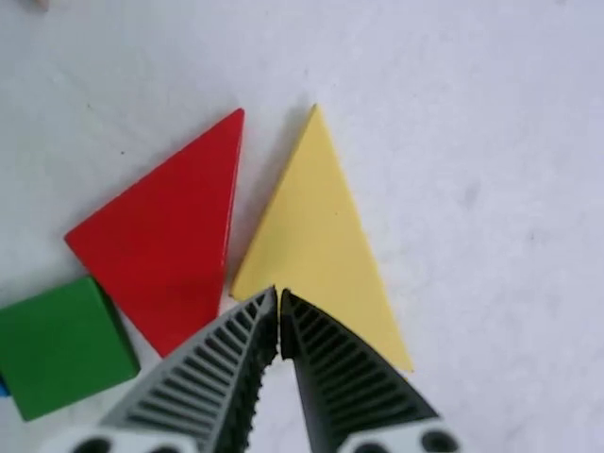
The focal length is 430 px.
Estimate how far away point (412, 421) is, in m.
0.080
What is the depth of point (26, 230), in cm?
12.9
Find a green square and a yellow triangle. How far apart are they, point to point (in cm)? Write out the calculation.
Green square: pixel (56, 344), depth ≈ 12.2 cm
Yellow triangle: pixel (316, 255), depth ≈ 13.1 cm
Offset in the image plane ≈ 7.8 cm
Depth offset = 13.1 − 12.2 = 0.9 cm
Total distance = √(offset in the image plane² + depth offset²) = √(7.8² + 0.9²) = 7.9 cm
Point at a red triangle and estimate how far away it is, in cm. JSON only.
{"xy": [165, 251], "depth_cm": 12.7}
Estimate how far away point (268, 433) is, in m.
0.142
